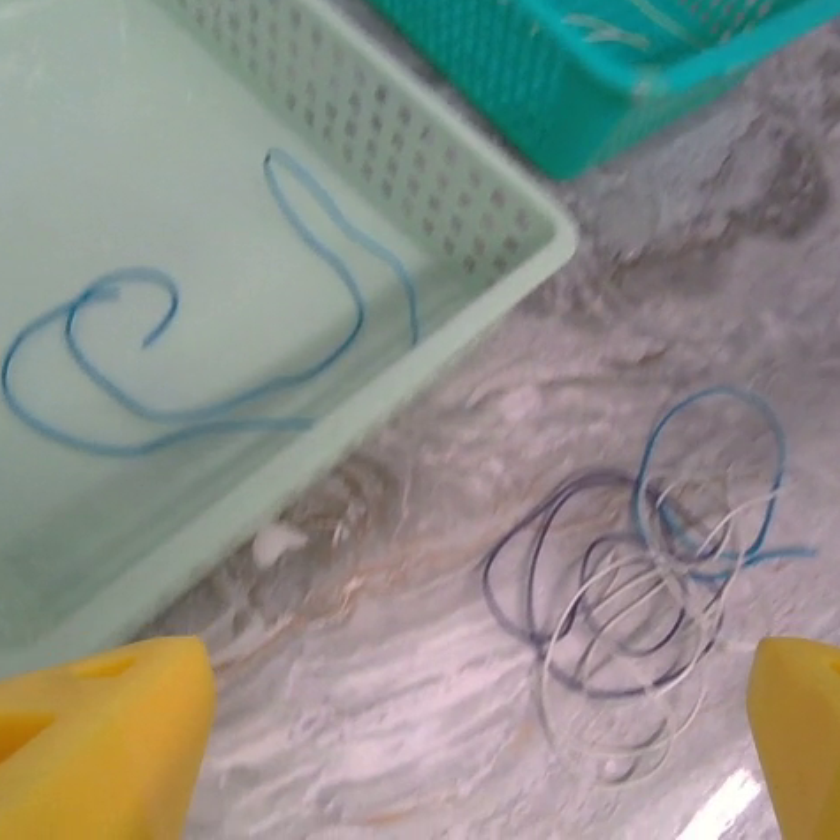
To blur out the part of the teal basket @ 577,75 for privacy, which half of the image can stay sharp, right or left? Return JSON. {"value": "left"}
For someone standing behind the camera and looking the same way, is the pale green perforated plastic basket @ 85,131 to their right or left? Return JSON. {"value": "left"}
